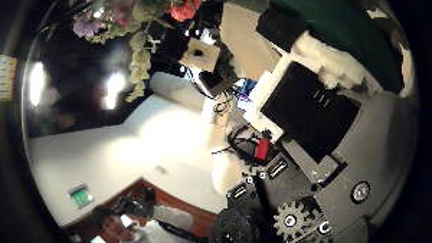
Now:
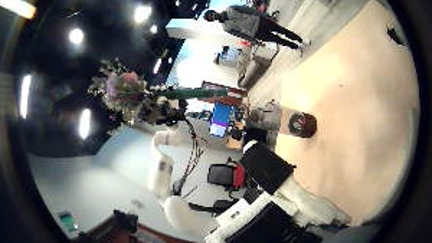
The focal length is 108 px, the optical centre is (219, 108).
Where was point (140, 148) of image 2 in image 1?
[167, 117]
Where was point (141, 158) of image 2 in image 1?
[168, 126]
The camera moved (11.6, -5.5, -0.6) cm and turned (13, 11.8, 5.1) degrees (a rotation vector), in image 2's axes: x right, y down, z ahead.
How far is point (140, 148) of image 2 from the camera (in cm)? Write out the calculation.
Match in image 1: (167, 117)
Lens distortion: too large to triangulate
Estimated depth: about 184.5 cm
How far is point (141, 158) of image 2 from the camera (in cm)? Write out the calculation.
Match in image 1: (168, 126)
Lens distortion: too large to triangulate
Estimated depth: about 165.9 cm
